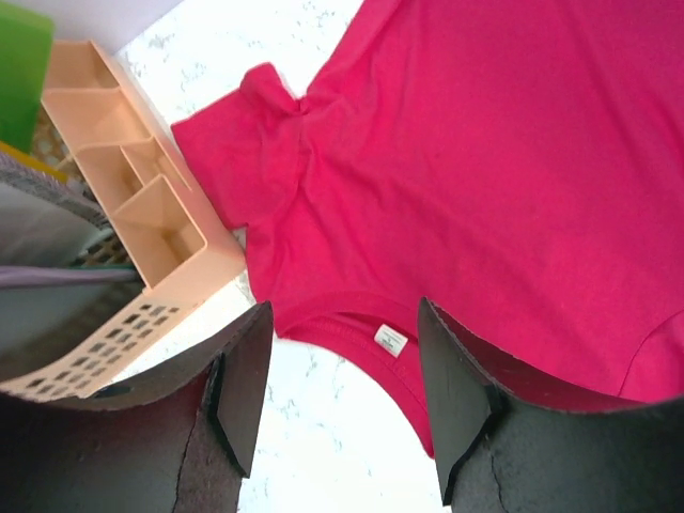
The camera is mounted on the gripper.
Prompt: Camera distance of the peach lattice tray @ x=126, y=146?
Response: 0.416 metres

Prompt: what's the forward distance to the cloth @ x=478, y=157 from the fingertips along the tool axis
Response: 0.246 metres

Prompt: Depth of the white label from the viewer?
Response: 0.364 metres

Prompt: Looking at the image, is the peach lattice tray situated on the gripper's left or right?
Response: left

